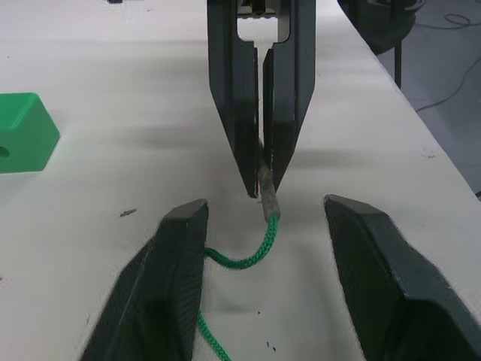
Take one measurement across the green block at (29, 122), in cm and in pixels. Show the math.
Actual size ≈ 3.9 cm
Edges: (29, 93), (29, 171)
Size in the image = 171 - 93 = 78 px
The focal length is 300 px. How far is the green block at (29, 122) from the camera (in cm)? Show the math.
Depth = focal length * actual size / size in the image = 300 * 3.9 / 78 = 15.0 cm
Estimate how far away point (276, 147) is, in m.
0.10
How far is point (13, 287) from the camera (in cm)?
10.9
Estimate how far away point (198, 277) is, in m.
0.08
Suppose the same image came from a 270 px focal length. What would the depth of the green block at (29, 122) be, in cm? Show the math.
Depth = focal length * actual size / size in the image = 270 * 3.9 / 78 = 13.5 cm
